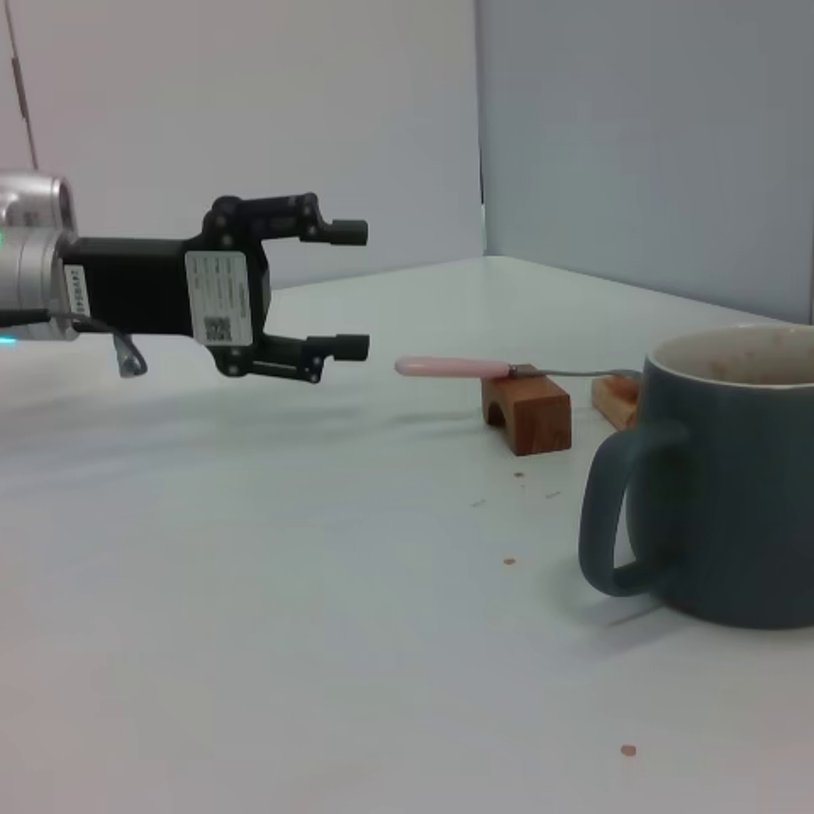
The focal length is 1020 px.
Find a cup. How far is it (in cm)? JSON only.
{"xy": [765, 475], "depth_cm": 33.4}
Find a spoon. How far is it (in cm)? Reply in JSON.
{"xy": [473, 365], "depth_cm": 54.5}
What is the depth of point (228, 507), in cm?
47.8
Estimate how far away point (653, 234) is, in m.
0.83
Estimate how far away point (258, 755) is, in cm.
30.6
